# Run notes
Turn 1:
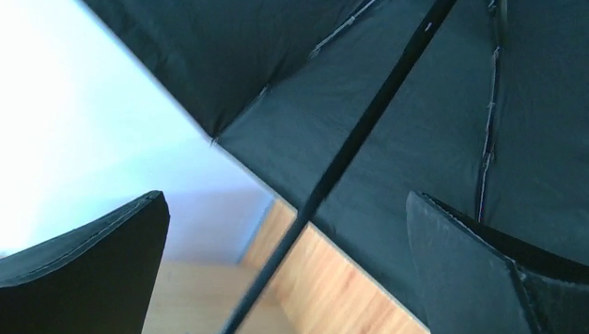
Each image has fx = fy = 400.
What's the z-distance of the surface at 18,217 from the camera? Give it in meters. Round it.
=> Looks like 0.67 m.
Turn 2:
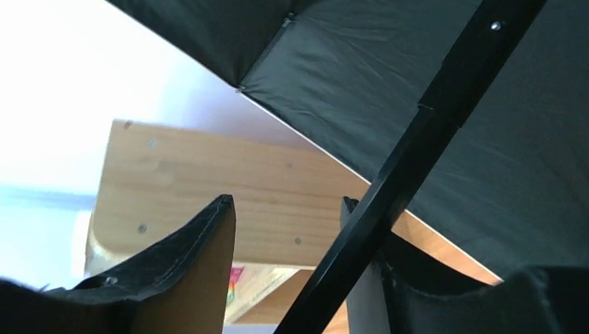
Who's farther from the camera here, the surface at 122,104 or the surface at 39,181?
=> The surface at 39,181 sits farther back.
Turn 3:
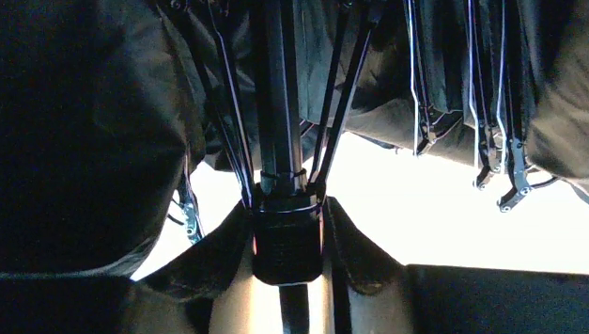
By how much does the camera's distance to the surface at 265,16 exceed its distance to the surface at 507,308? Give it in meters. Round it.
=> Estimated 0.07 m.
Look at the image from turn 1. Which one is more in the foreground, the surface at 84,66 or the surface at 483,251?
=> the surface at 483,251
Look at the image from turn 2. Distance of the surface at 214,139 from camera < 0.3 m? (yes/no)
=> no
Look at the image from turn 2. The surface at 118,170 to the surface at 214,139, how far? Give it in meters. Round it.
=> About 0.15 m apart.
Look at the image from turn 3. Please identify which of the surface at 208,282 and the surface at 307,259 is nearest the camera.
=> Going with the surface at 208,282.
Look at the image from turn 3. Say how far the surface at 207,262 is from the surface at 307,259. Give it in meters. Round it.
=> Best guess: 0.05 m.
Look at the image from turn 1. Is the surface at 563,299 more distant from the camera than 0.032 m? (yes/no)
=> yes
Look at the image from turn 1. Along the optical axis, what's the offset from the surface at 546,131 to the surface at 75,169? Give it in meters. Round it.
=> Roughly 0.29 m farther from the camera.
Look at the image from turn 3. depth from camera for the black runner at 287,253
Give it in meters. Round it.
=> The depth is 0.12 m.
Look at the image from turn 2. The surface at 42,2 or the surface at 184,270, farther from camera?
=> The surface at 42,2, I'd say.
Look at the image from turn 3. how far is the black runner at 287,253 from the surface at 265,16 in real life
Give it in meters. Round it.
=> Looks like 0.07 m.
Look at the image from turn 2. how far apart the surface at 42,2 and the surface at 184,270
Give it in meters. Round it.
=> That's roughly 0.59 m.
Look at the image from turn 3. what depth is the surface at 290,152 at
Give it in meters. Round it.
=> Roughly 0.12 m from the viewpoint.
